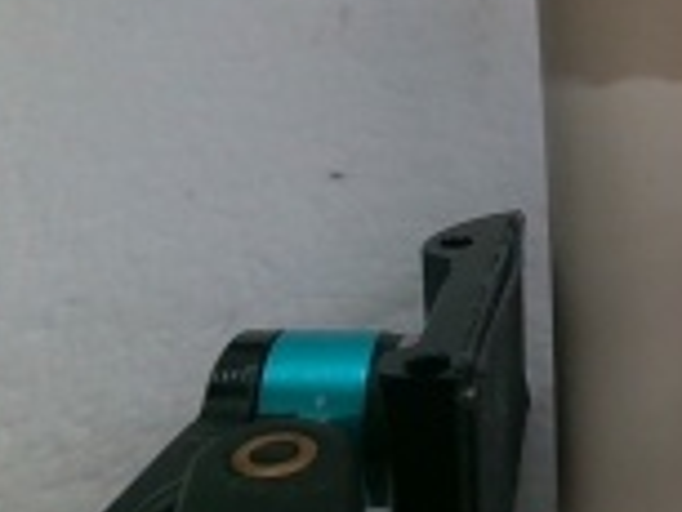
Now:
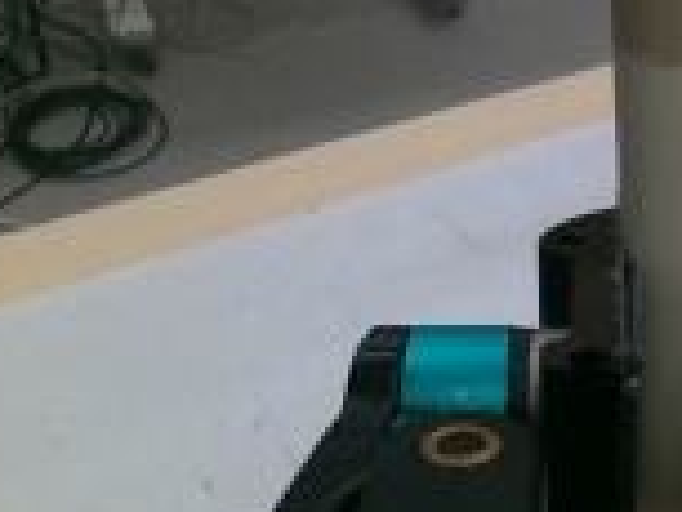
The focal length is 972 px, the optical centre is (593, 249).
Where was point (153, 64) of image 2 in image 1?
out of view
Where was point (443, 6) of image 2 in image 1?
out of view
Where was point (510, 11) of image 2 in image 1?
out of view
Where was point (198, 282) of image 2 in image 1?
out of view
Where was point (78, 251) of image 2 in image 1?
out of view
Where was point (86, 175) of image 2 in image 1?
out of view
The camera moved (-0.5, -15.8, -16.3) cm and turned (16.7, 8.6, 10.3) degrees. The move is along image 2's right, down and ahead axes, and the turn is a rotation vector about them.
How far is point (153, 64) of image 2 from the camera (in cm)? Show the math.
Same point in image 1: out of view, so can't triangulate
Depth ≈ 168.3 cm
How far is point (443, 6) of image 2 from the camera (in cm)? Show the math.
Same point in image 1: out of view, so can't triangulate
Depth ≈ 188.8 cm
